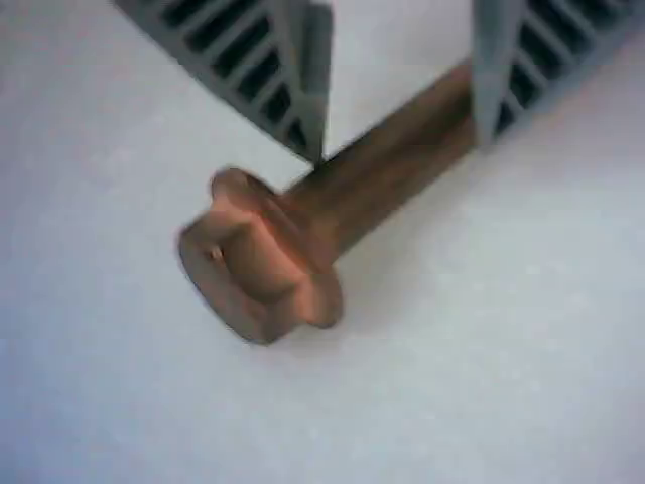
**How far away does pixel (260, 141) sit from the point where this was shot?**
Approximately 13.7 cm

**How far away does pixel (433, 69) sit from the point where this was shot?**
Approximately 13.3 cm

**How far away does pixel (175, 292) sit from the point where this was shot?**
Approximately 15.5 cm

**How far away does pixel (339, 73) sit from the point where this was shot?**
Approximately 13.1 cm

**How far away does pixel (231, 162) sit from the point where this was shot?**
Approximately 13.9 cm

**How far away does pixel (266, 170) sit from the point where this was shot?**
Approximately 14.1 cm

